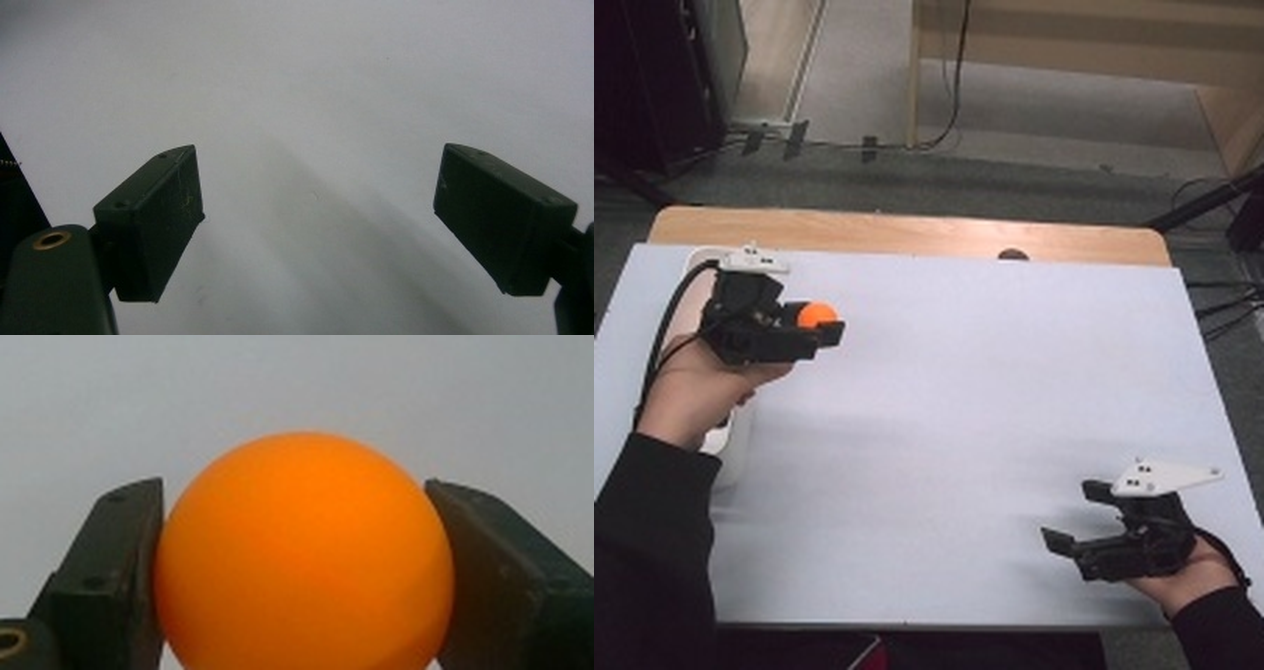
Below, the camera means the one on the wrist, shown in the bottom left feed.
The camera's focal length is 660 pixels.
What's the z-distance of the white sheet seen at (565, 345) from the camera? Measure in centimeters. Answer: 41 cm.
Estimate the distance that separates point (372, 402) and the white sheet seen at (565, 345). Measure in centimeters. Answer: 14 cm.
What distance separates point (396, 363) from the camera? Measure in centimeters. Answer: 37 cm.
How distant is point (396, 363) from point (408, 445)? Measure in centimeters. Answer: 6 cm.
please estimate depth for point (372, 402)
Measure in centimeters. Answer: 35 cm.
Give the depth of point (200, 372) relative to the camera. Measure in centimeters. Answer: 33 cm.
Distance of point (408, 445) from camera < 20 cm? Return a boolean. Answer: False
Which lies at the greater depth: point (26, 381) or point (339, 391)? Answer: Point (339, 391).
